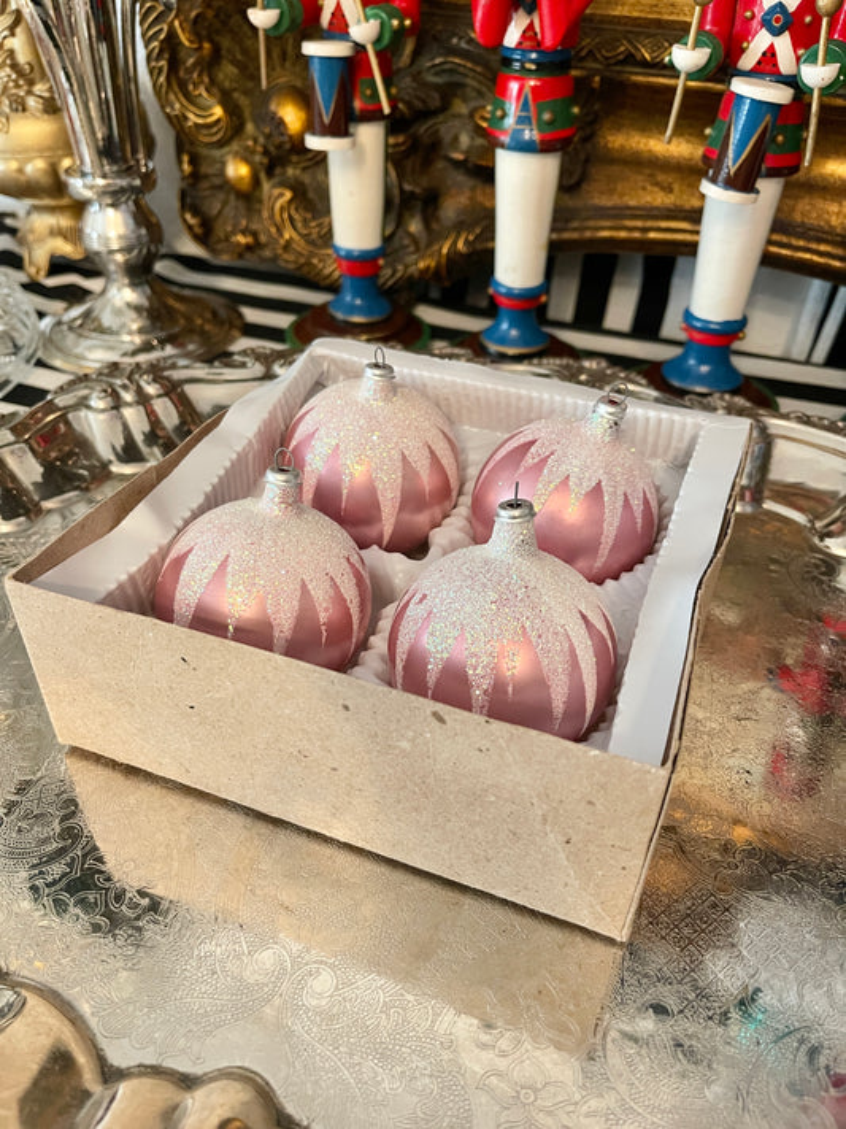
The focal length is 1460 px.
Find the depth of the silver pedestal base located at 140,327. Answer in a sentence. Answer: Measured from the camera, the silver pedestal base located at 140,327 is 25.4in away.
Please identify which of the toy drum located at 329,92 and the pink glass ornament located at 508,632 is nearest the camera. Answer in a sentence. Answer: Between the pink glass ornament located at 508,632 and the toy drum located at 329,92, the nearer to the camera turns out to be the pink glass ornament.
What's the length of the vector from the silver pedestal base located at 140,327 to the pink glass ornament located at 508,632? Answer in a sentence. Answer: The estimated distance from the pink glass ornament located at 508,632 to the silver pedestal base located at 140,327 is 13.2in.
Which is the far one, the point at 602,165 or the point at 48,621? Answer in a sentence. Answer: Out of the point at 602,165 and the point at 48,621, the one further from the camera is the point at 602,165.
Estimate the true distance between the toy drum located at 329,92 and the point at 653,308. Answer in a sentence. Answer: The vector from the toy drum located at 329,92 to the point at 653,308 has a length of 8.6in.
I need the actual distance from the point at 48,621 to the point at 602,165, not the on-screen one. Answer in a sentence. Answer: As the crow flies, the point at 48,621 to the point at 602,165 is 14.1in.
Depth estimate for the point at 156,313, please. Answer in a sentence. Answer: The estimated depth of the point at 156,313 from the camera is 25.8in.
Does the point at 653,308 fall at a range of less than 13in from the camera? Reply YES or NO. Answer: NO
